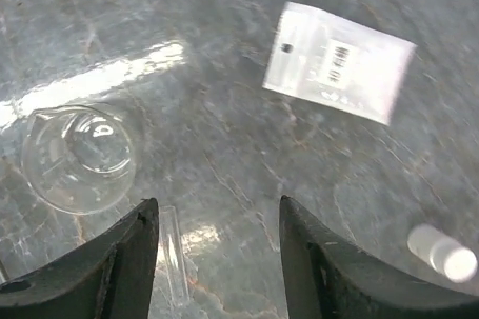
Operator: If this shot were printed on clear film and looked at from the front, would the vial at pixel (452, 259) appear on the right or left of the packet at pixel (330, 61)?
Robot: right
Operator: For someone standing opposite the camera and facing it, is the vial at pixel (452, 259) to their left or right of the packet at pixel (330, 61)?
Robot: left
